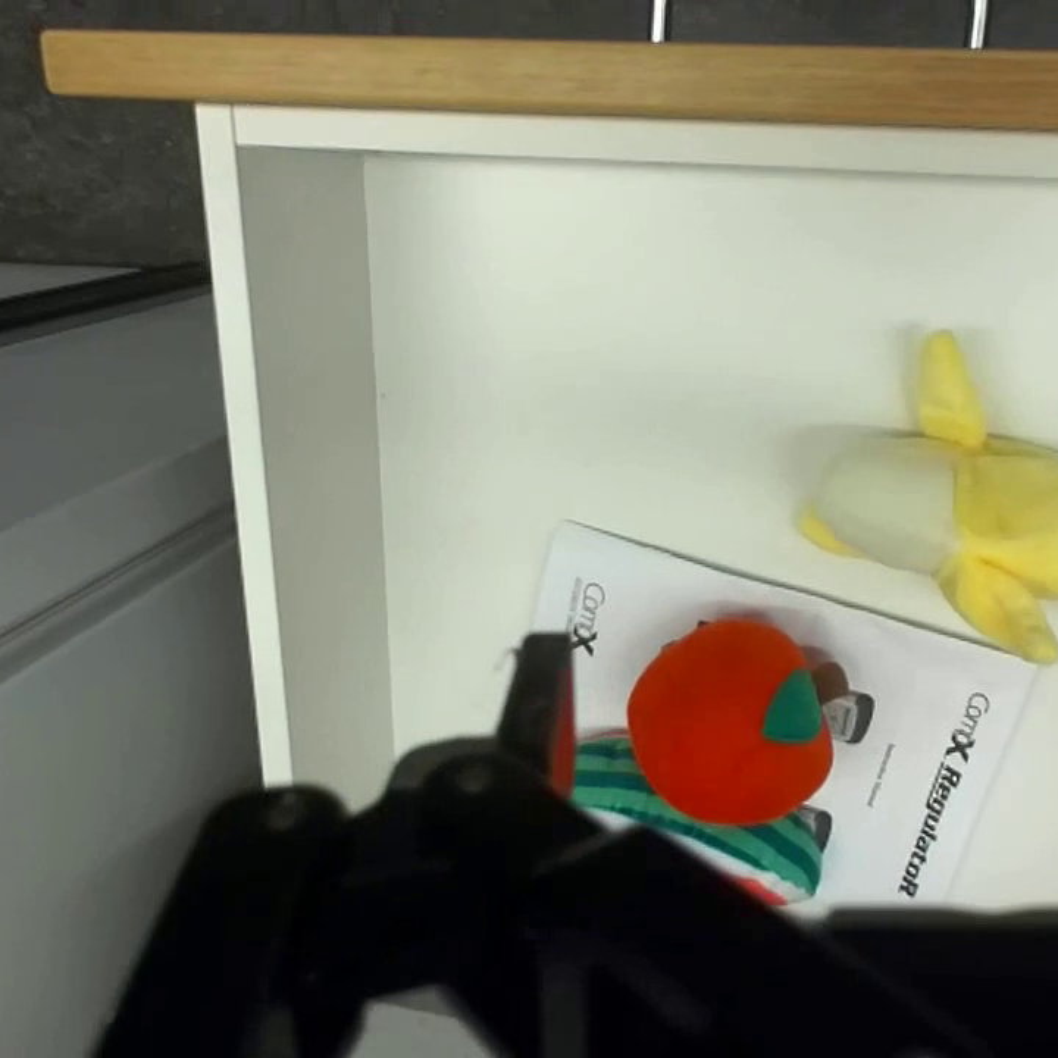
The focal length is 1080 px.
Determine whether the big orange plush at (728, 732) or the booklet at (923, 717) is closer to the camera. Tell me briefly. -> Closer: the big orange plush
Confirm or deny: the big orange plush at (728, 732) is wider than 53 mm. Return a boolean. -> true
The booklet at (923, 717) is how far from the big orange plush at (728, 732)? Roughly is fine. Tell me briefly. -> The distance is about 116 mm.
